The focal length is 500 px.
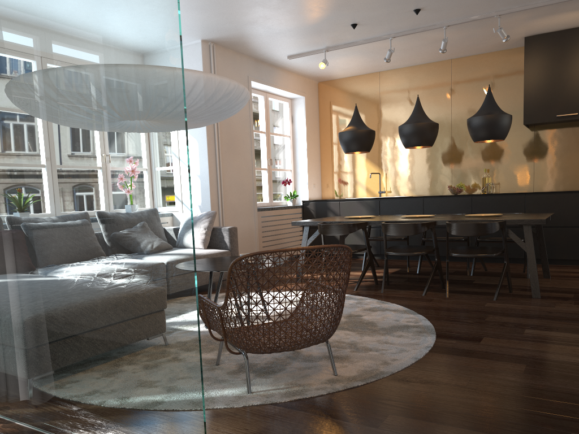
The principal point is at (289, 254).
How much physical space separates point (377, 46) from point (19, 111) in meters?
5.27

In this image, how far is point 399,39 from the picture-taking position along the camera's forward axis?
19.9 feet

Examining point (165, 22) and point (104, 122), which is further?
point (104, 122)

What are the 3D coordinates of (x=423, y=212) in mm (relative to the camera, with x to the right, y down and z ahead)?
(1821, -570, 6808)

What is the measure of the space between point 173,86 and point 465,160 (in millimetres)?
6336

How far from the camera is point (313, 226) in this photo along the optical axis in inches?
304

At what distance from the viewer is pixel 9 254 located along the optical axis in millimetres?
2095

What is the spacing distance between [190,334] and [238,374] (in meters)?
1.15

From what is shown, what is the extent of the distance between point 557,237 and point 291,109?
4.27 meters

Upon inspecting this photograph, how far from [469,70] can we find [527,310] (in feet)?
14.2

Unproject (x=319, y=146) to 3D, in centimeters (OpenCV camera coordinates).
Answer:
(49, -179, 825)

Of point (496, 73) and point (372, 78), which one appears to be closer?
point (496, 73)

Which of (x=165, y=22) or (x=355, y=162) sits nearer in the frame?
(x=165, y=22)

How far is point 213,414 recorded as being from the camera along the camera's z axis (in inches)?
87.8

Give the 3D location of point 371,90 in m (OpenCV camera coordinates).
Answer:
(1.27, -2.53, 7.71)

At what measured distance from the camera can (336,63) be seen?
7.01 m

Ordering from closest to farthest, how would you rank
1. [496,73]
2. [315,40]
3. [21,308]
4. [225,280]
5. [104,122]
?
[104,122]
[21,308]
[225,280]
[315,40]
[496,73]

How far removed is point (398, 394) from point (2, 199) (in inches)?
76.7

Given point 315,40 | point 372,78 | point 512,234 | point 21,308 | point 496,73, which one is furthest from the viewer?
point 372,78

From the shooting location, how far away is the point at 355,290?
16.2 ft

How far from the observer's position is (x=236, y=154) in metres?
6.37

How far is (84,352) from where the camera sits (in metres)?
1.91

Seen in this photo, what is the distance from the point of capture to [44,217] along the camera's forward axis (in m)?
1.94
